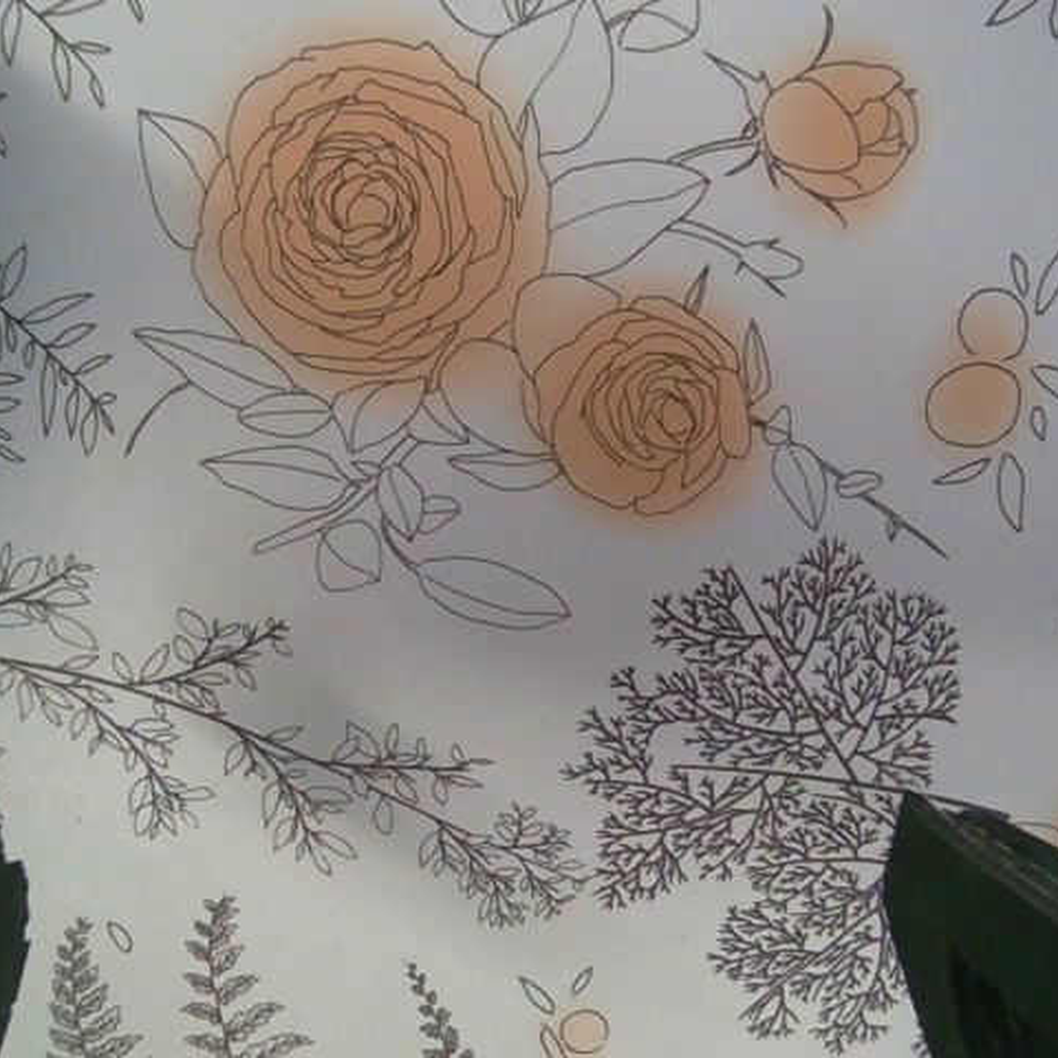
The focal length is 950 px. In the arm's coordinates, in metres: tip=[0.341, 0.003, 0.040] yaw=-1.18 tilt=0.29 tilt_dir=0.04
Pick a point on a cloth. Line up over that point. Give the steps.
Cloth: pixel (620, 728)
Spot straight below the gripper: (453, 748)
Gap right in the picture: about 0.024 m
Gap up in the picture: about 0.002 m
Picture right, in the arm's axes = (cos(yaw), sin(yaw)) = (cos(-1.18), sin(-1.18)) = (0.381, -0.925)
Picture up, in the arm's axes = (-sin(yaw), cos(yaw)) = (0.925, 0.381)
Move = gap right * picture right + gap up * picture up = 0.024 * (0.381, -0.925) + 0.002 * (0.925, 0.381) = (0.011, -0.021) m
Goal = tip + move = (0.341, 0.003) + (0.011, -0.021) = (0.352, -0.018) m
Distance to move = sqrt(0.011^2 + (-0.021)^2) = 0.024 m
Lined up already (within 0.02 m)? 0.024 >= 0.02, so no
